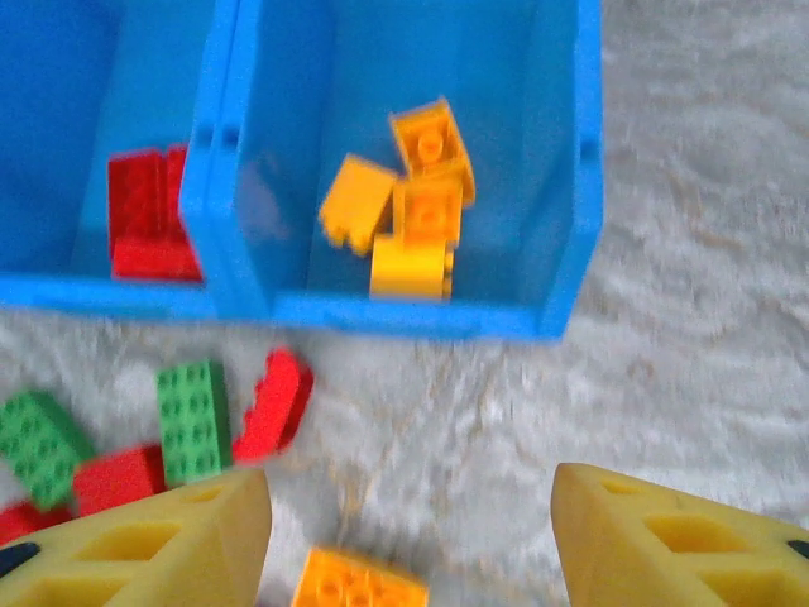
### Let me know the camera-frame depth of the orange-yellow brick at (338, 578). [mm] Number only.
247

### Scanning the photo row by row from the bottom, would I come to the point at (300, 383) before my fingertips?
no

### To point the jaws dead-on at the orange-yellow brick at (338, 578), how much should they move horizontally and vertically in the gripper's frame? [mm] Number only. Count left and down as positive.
[35, 159]

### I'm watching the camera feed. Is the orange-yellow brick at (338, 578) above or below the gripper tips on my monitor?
below

